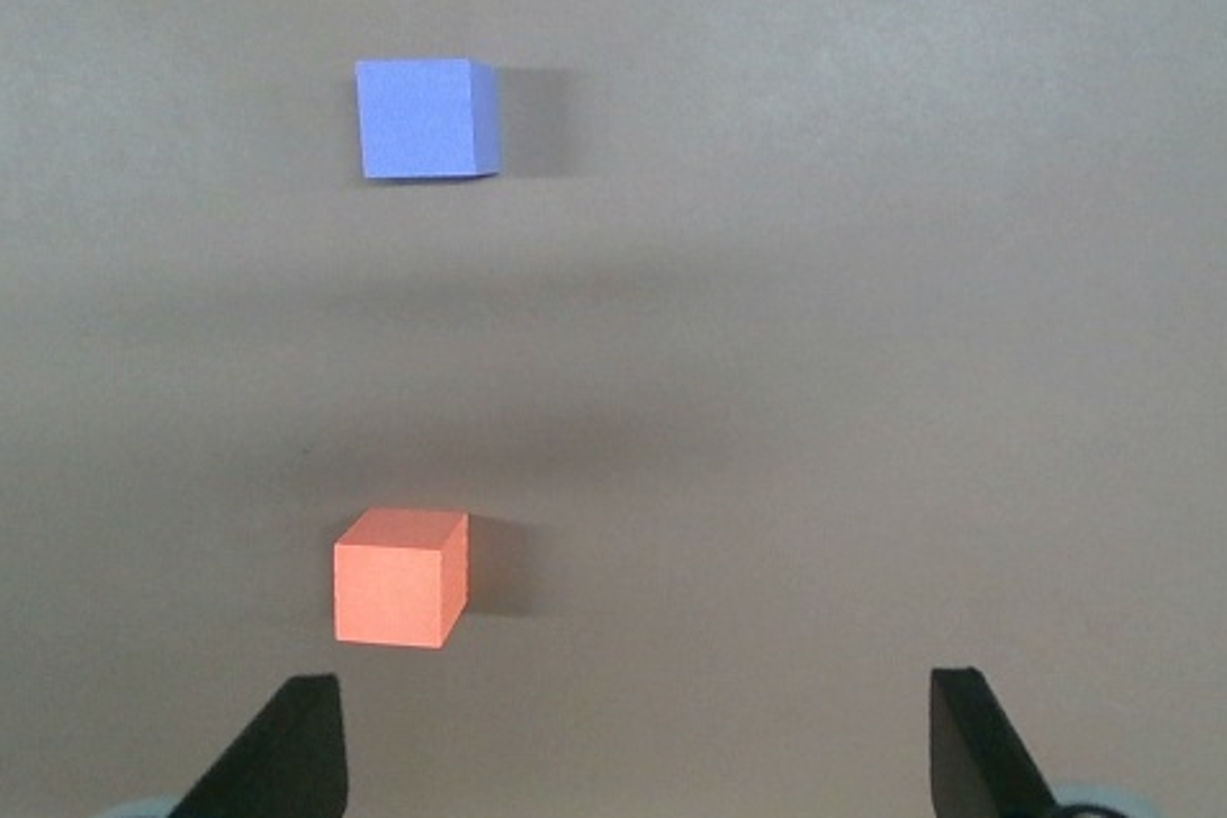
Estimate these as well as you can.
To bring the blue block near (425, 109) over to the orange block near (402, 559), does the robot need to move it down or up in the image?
down

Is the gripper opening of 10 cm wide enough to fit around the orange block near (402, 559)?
yes

